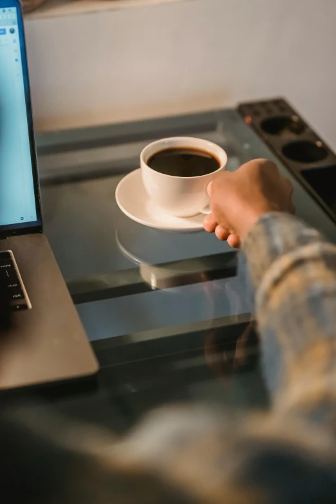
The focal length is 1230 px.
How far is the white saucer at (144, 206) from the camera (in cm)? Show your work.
Opposite edges: (125, 176), (201, 229)
True size ≈ 9.9 cm
Size in the image = √((201 − 125)² + (229 − 176)²) = 93 px
Distance = focal length × true size / size in the image = 1230 × 9.9 / 93 = 130.9 cm
